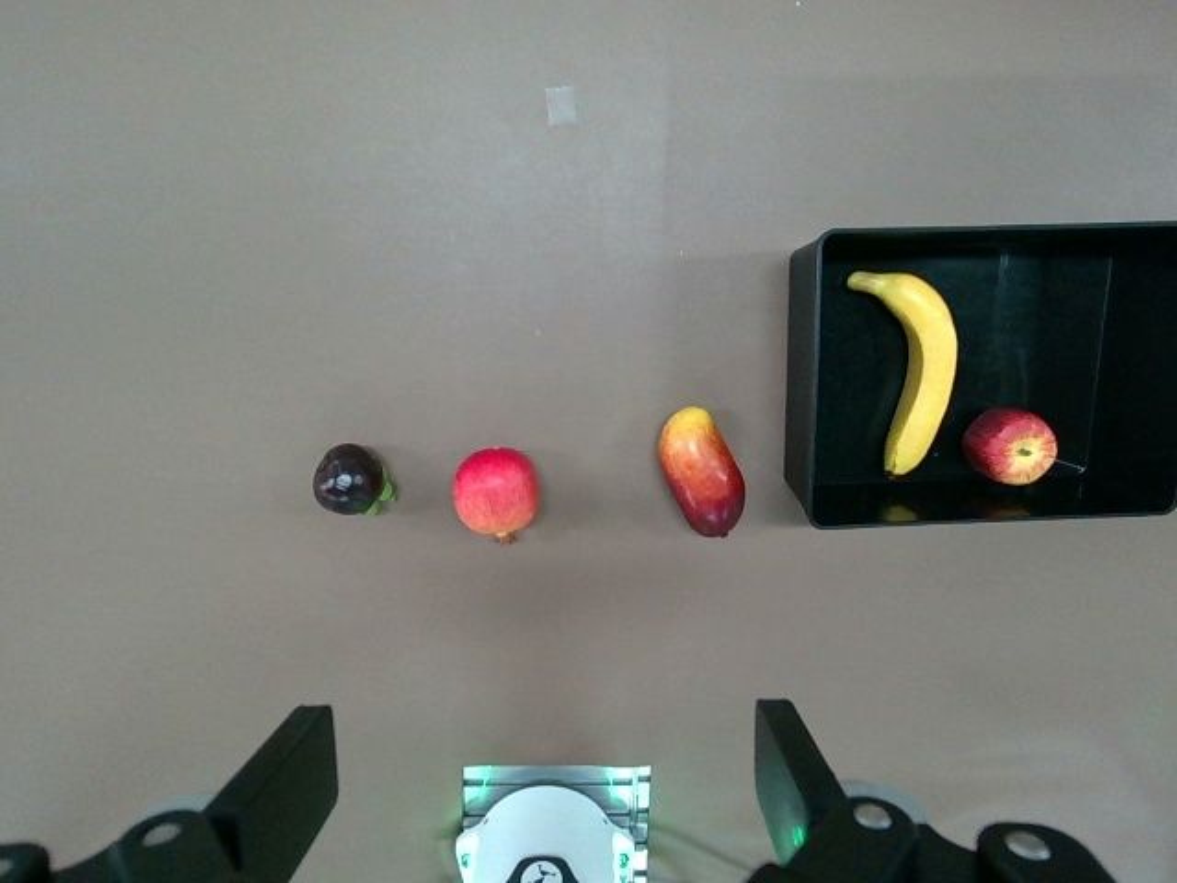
To pick up the apple seen at x=1012, y=446, how wide is it across?
A: 9 inches
B: 3 inches
C: 5 inches
D: 16 inches
Answer: B
Give me the depth of the apple seen at x=1012, y=446.
A: 49 inches
B: 12 inches
C: 24 inches
Answer: C
Please tell me the depth of the banana seen at x=916, y=304 as seen from the camera.
A: 97 inches
B: 24 inches
C: 61 inches
D: 38 inches
Answer: B
